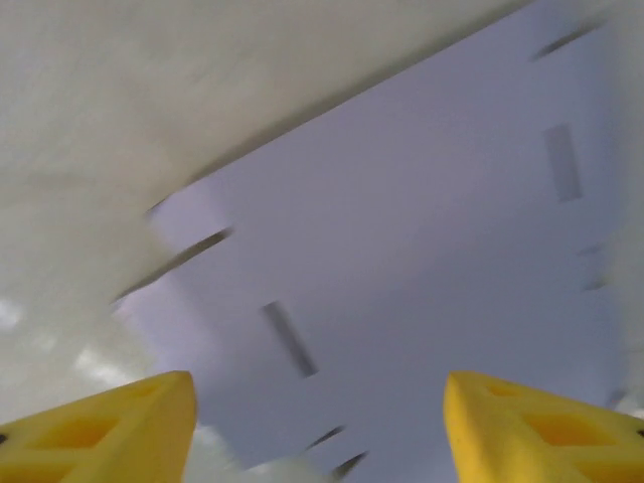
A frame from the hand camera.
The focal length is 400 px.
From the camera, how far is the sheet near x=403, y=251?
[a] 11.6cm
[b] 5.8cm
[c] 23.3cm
c
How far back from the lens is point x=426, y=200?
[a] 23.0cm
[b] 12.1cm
a
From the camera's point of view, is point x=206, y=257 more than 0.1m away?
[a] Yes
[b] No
a
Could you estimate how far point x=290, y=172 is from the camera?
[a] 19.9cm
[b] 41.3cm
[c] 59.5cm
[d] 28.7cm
a
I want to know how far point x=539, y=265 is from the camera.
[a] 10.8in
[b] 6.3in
a
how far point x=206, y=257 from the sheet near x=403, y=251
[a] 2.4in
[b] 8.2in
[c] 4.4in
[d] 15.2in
c
